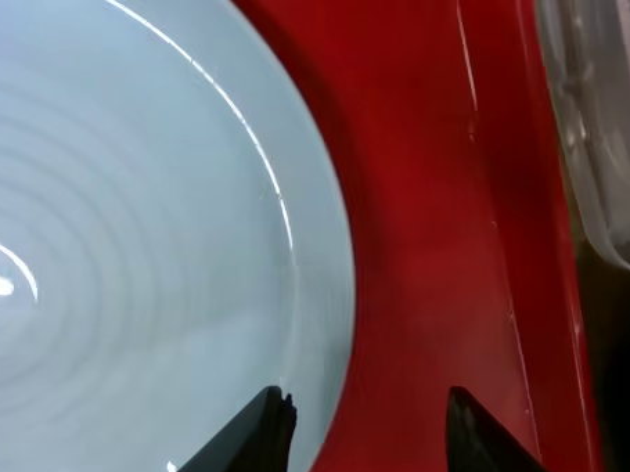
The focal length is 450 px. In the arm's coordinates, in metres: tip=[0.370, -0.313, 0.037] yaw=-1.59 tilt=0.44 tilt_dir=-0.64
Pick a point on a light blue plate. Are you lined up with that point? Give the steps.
Light blue plate: pixel (92, 249)
Where the gripper would land: (339, 364)
Offset right in the picture ~ -0.063 m
Offset up in the picture ~ 0.032 m
Picture right, in the arm's axes = (cos(yaw), sin(yaw)) = (cos(-1.59), sin(-1.59)) = (-0.019, -1.000)
Picture up, in the arm's axes = (-sin(yaw), cos(yaw)) = (1.000, -0.019)
Move = offset right * picture right + offset up * picture up = -0.063 * (-0.019, -1.000) + 0.032 * (1.000, -0.019) = (0.033, 0.062) m
Goal = tip + move = (0.370, -0.313) + (0.033, 0.062) = (0.403, -0.251) m
Distance to move = sqrt(0.033**2 + 0.062**2) = 0.070 m
Lined up (within 0.02 m)? 0.070 >= 0.02, so no
